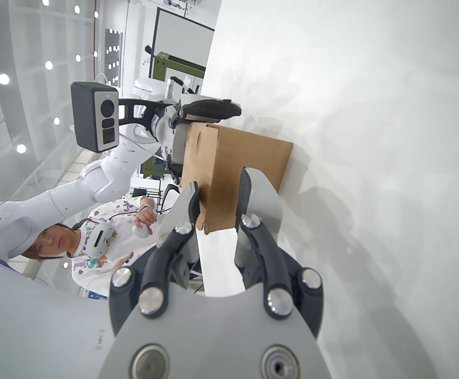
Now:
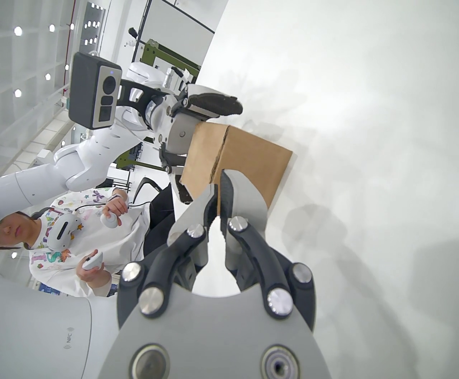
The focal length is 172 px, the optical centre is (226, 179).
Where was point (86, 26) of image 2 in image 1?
[108, 51]
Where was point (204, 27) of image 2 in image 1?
[211, 30]
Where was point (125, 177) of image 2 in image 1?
[156, 186]
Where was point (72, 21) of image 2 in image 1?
[94, 49]
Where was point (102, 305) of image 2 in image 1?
hidden
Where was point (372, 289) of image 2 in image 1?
[392, 292]
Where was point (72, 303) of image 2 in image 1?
[104, 305]
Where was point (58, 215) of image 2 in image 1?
[95, 225]
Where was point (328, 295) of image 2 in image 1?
[340, 299]
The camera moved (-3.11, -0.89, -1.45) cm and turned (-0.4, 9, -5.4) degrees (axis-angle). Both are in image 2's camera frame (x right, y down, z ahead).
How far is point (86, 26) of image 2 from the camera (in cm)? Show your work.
Match in image 1: (108, 51)
Lens distortion: too large to triangulate
Depth ≈ 443.2 cm
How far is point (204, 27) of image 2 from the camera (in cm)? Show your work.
Match in image 1: (211, 30)
Lens distortion: too large to triangulate
Depth ≈ 115.4 cm
